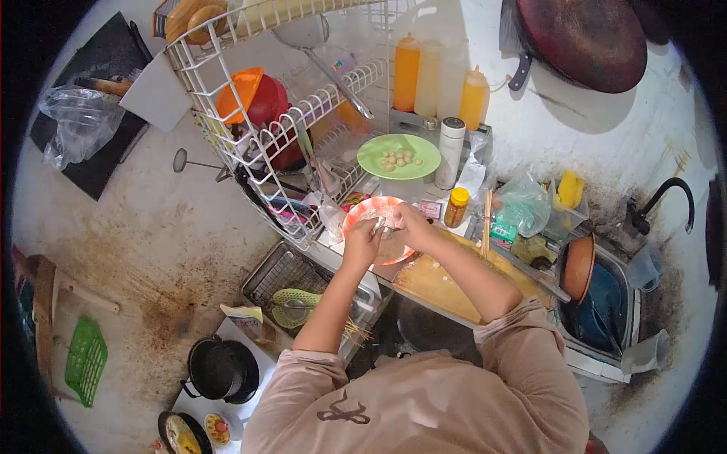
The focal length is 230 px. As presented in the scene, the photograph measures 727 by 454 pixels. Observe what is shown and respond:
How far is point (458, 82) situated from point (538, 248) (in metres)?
0.501

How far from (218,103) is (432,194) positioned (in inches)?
24.97

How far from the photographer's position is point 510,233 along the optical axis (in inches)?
22.66

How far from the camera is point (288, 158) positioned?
64.3 centimetres

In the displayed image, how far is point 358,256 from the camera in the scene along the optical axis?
42.4 cm

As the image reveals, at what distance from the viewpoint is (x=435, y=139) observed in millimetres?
562

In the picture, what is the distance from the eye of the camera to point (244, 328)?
58.8cm

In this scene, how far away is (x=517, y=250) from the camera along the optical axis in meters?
0.544

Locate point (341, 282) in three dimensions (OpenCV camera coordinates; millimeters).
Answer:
(-50, 88, 411)

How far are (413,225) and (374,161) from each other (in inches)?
8.26

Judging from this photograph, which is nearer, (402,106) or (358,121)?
(402,106)

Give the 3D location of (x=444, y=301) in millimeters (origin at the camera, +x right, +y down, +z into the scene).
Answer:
(171, 155, 490)

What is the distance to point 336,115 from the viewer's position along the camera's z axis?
784 millimetres

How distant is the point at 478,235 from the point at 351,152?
0.441 m

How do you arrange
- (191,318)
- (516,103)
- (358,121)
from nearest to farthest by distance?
(516,103) → (191,318) → (358,121)

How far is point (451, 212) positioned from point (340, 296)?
349 mm

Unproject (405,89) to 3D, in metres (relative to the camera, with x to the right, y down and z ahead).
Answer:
(0.103, -0.404, 0.559)

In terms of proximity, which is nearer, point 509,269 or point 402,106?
point 509,269

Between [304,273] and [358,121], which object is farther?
[304,273]

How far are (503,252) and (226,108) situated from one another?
755mm

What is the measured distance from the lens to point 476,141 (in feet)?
1.703

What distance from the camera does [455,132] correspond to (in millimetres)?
514

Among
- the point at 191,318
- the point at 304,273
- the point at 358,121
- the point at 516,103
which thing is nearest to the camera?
the point at 516,103
